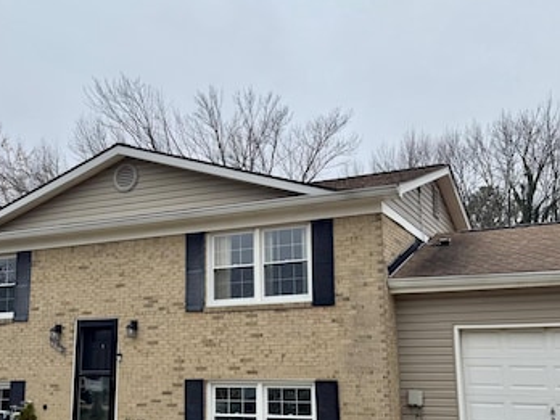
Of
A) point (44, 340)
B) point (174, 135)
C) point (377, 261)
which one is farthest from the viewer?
point (174, 135)

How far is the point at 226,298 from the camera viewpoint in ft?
37.3

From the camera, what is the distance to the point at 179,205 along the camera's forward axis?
12104 mm

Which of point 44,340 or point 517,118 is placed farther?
point 517,118

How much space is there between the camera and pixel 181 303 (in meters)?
11.6

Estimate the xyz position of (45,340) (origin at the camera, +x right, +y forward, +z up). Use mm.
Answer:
(-4587, 12446, -2552)

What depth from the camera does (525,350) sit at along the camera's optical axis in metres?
9.98

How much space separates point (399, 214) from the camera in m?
11.5

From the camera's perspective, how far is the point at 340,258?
10.6 m

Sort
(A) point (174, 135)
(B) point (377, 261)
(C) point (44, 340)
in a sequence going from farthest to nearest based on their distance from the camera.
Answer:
(A) point (174, 135), (C) point (44, 340), (B) point (377, 261)

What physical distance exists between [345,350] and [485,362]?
2115 millimetres

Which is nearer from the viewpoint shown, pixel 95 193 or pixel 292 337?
pixel 292 337

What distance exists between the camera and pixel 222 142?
90.9ft

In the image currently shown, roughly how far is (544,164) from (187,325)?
68.4ft

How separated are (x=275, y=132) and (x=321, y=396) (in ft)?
61.7

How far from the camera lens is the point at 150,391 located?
11.5m

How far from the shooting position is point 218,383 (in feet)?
36.5

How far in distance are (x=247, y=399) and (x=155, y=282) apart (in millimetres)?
2736

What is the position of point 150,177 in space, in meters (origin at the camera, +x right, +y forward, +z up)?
(-2.50, 12.52, 0.61)

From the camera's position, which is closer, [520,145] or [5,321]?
[5,321]

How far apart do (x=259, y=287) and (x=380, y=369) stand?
2460 millimetres

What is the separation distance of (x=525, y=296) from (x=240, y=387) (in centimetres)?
474

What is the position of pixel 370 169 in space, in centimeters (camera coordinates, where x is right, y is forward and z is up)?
(404, 3001, 177)
